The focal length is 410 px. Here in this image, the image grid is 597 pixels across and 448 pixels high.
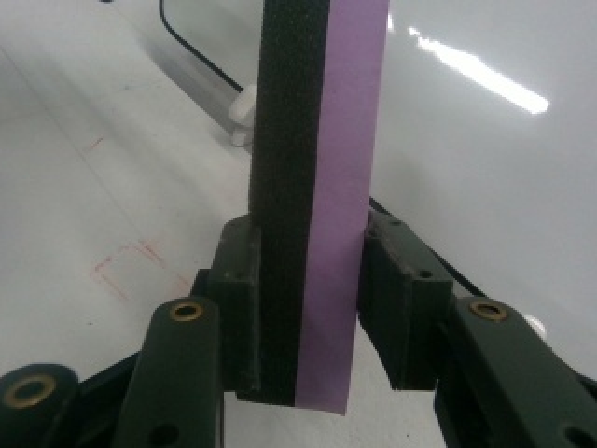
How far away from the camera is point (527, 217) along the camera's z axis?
0.162m

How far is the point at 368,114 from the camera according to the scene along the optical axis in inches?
3.61

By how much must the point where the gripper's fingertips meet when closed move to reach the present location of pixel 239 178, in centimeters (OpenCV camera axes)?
(-3.5, -3.1, 10.8)

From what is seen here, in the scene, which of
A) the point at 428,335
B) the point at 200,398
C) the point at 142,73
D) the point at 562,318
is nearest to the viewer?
the point at 200,398

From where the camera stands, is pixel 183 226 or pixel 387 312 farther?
pixel 183 226

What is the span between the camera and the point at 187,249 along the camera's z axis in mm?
185

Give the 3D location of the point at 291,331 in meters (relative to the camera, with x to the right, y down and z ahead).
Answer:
(-0.002, 0.026, 0.097)

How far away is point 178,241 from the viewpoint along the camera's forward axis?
187 millimetres

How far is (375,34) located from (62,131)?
195 mm

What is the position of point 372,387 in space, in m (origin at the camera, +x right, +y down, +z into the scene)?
(0.029, 0.064, 0.161)

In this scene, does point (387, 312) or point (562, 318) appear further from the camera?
point (562, 318)

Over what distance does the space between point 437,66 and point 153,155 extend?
149 mm

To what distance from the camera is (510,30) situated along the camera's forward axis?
6.76 inches

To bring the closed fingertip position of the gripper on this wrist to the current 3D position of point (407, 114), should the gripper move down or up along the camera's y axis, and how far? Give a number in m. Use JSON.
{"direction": "up", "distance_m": 0.056}

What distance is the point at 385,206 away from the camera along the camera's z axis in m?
0.186

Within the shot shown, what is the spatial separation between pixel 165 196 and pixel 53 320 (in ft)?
0.253

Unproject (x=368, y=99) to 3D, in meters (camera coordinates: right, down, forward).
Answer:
(0.015, -0.028, 0.091)

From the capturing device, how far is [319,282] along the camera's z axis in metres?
0.097

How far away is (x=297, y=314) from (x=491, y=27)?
153 mm

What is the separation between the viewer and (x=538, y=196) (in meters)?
0.161

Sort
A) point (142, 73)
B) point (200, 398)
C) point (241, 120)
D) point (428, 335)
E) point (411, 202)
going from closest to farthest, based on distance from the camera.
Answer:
1. point (200, 398)
2. point (428, 335)
3. point (411, 202)
4. point (241, 120)
5. point (142, 73)

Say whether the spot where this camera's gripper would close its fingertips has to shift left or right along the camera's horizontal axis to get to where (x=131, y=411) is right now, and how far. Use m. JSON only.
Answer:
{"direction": "left", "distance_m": 0.023}

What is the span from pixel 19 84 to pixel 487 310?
10.86 inches

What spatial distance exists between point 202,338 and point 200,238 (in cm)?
13.2

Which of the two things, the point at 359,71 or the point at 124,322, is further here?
the point at 124,322

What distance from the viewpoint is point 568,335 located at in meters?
0.153

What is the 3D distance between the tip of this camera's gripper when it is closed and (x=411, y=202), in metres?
0.085
